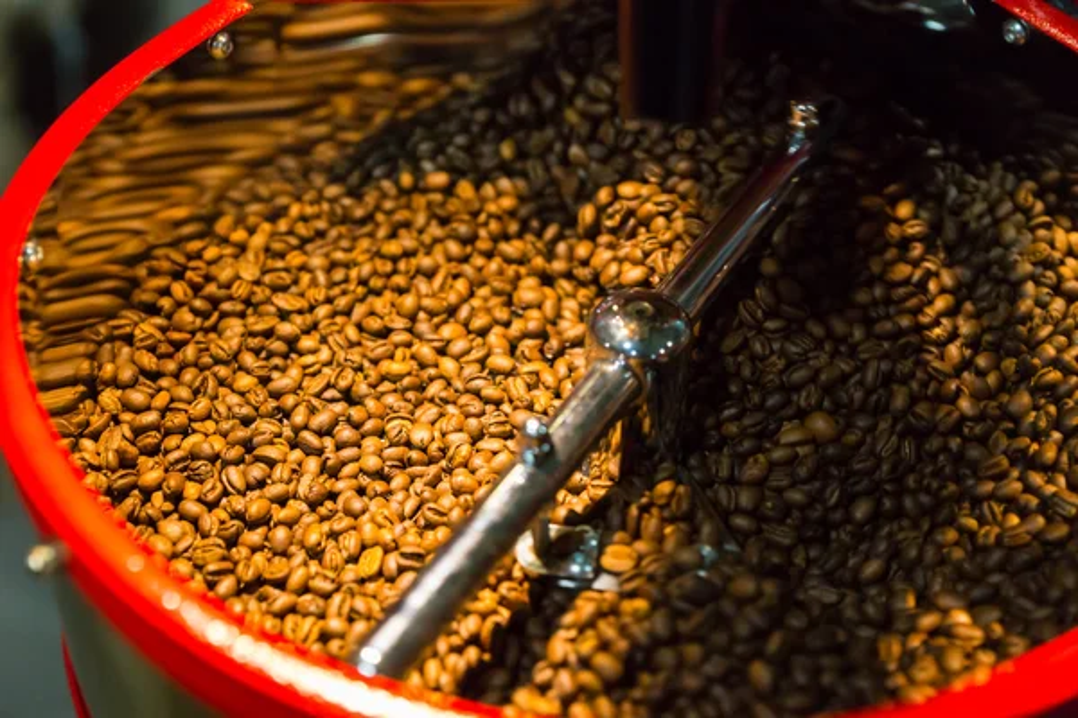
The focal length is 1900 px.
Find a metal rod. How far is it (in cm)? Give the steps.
Position in the image: (577, 422)
Edges: (372, 670), (820, 126)
Span in pixels = √((820 - 372)² + (670 - 126)²) = 705 px
Physical span ≈ 26.0 cm
Depth = focal length × physical span / span in pixels = 1900 × 26.0 / 705 = 70.1 cm
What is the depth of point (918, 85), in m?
0.868
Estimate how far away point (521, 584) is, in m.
0.744
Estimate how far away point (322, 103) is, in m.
0.887
